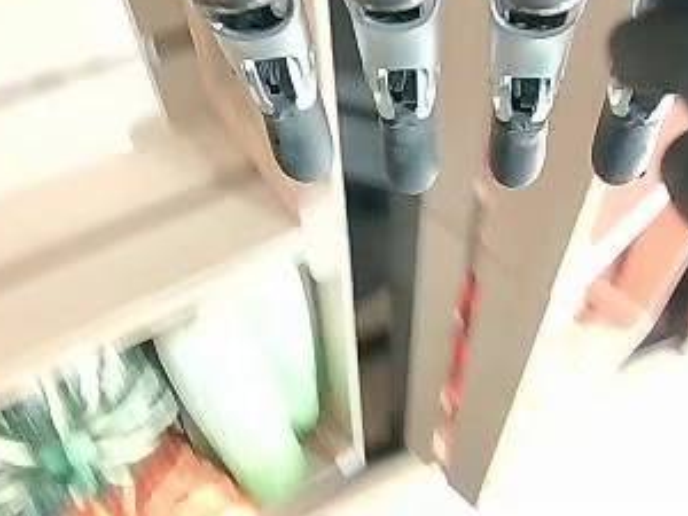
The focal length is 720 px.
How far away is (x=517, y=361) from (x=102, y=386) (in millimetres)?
299

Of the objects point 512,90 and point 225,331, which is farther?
point 225,331

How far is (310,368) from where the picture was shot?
647 mm

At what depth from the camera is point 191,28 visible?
1.726 feet

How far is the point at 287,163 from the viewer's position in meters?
0.166

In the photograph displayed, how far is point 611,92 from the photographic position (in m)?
0.124

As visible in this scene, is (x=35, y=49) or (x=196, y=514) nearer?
(x=35, y=49)

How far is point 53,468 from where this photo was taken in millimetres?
544

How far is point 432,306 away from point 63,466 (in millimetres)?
300

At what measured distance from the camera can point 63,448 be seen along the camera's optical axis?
0.538 meters

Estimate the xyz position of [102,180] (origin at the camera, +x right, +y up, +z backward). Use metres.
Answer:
(-0.164, 0.050, -0.546)

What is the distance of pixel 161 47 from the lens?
1.724 feet

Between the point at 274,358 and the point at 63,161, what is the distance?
199 mm

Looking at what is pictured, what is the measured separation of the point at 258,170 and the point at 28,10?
0.163 metres

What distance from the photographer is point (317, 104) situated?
0.155 metres

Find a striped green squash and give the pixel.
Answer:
[12, 450]

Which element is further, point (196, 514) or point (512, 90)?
point (196, 514)

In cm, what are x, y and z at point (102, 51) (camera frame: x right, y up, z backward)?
(-14.8, 12.7, -50.8)
